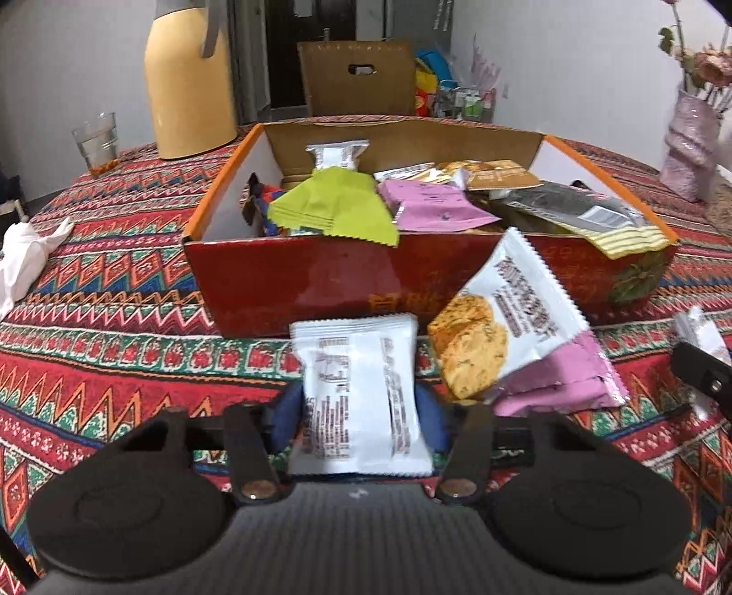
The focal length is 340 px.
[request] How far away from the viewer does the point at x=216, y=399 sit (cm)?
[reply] 16.4cm
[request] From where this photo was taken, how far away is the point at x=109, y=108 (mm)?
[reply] 1909mm
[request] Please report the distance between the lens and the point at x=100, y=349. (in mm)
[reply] 182mm
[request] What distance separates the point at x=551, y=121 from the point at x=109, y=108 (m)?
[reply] 3.133m
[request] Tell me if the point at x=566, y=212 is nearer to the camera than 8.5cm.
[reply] no
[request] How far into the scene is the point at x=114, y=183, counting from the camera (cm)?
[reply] 40.2cm
